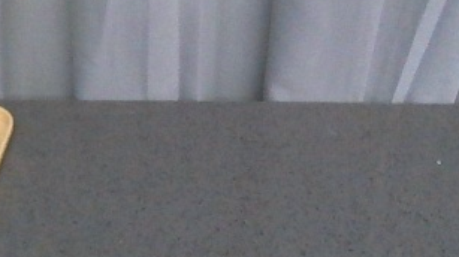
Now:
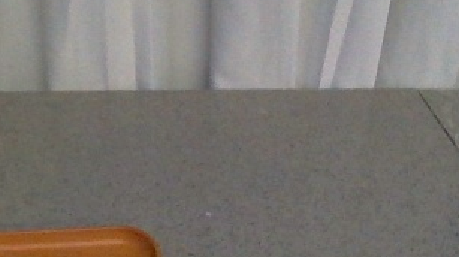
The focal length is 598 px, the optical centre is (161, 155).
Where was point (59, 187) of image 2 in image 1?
[100, 232]
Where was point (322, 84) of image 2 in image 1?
[395, 97]
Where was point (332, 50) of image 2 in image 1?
[413, 60]
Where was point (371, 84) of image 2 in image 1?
[452, 98]
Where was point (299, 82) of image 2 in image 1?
[369, 95]
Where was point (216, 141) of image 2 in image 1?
[280, 171]
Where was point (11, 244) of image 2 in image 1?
out of view
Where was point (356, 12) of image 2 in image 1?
[447, 18]
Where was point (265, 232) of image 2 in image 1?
out of view
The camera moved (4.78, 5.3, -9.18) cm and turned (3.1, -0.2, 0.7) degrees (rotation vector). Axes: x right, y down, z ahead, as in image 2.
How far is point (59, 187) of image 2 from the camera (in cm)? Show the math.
In image 1: (100, 232)
Lens distortion: small
Corrected for the turn = (100, 232) rotated by (-3.1, 0.2, -0.7) degrees = (103, 266)
Parallax in y = 266 - 187 = 79 px
Pixels from centre = 266 - 155 = 111 px
Depth = (focal length × move down - pixels from centre × move ahead) / parallax = (598 × 5.3 - 111 × (-9.18)) / 79 = (3169.4 - (-1018.98)) / 79 = 4188.38 / 79 = 53.0 cm
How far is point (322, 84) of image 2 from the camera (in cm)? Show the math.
In image 1: (395, 97)
Lens distortion: small
Corrected for the turn = (395, 97) rotated by (-3.1, 0.2, -0.7) degrees = (396, 127)
Parallax in x = 396 - 322 = 74 px
Pixels from centre = 396 - 161 = 235 px
Depth = (focal length × move right - pixels from centre × move ahead) / parallax = (598 × 4.78 - 235 × (-9.18)) / 74 = (2858.44 - (-2157.3)) / 74 = 5015.74 / 74 = 67.8 cm
